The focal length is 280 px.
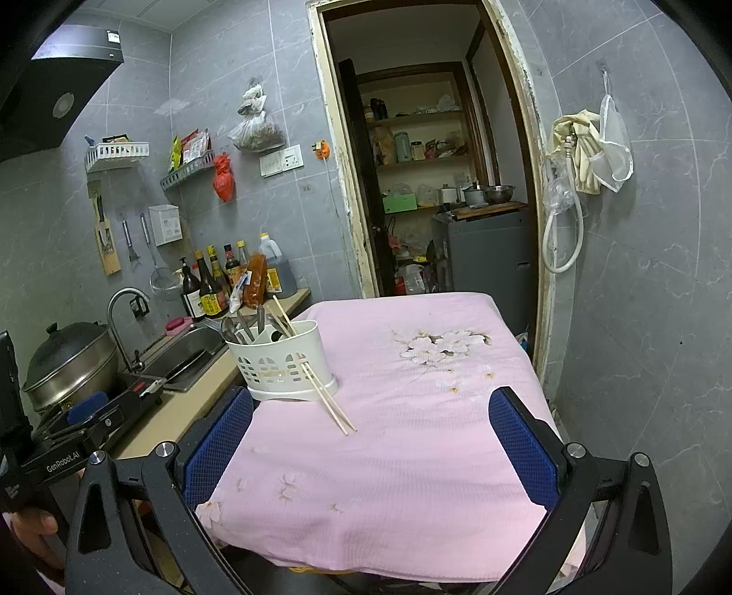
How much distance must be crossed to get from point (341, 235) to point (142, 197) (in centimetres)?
85.3

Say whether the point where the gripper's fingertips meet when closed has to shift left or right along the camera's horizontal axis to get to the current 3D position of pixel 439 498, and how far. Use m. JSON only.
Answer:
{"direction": "right", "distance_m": 0.077}

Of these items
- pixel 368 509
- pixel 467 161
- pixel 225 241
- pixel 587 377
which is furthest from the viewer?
pixel 467 161

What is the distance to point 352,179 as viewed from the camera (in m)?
0.93

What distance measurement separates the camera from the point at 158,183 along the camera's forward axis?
86.5cm

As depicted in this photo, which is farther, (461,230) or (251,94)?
(461,230)

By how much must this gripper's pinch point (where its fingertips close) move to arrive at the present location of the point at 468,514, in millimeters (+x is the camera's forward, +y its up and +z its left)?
(91, -176, -103)

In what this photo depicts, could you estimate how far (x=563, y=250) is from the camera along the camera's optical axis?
0.85 metres

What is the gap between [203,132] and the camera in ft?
2.81

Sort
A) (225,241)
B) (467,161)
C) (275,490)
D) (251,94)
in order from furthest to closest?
(467,161), (225,241), (251,94), (275,490)

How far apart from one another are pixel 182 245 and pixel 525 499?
1.37 metres

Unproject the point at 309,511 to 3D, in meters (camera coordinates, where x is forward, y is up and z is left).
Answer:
(0.233, -0.210, 0.061)

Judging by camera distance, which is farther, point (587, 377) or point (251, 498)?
point (587, 377)

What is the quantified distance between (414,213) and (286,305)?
1.54 metres

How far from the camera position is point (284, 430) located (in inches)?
16.03

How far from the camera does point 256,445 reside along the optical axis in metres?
0.37

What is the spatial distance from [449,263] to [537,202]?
59.5 centimetres

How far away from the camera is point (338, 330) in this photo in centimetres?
68.6

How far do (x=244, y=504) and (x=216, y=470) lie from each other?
0.873 ft

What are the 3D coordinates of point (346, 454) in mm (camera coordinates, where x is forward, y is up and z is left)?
(339, -194, 28)

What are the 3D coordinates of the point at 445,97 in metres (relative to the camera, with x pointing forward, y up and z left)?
(1.689, 1.664, -0.609)

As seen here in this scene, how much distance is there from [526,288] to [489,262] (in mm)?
282

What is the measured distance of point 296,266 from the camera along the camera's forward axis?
3.516 ft

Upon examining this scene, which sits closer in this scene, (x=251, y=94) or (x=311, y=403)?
(x=311, y=403)

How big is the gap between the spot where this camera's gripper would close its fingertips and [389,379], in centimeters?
37.1

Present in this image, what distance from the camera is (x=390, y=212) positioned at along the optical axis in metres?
2.01

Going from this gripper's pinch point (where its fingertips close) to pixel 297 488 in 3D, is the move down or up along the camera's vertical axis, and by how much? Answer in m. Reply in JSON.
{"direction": "down", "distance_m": 0.166}
